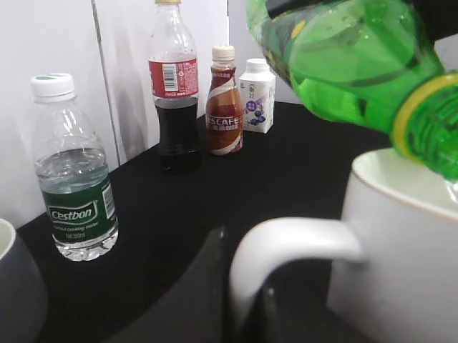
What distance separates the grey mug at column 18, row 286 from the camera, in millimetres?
238mm

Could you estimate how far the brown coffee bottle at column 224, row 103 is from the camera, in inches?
20.7in

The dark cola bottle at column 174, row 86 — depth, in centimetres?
44.8cm

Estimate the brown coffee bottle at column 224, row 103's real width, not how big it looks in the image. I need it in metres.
0.050m

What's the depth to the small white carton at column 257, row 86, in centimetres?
61.6cm

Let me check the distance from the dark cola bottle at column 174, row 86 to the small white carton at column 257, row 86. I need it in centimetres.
20.9cm

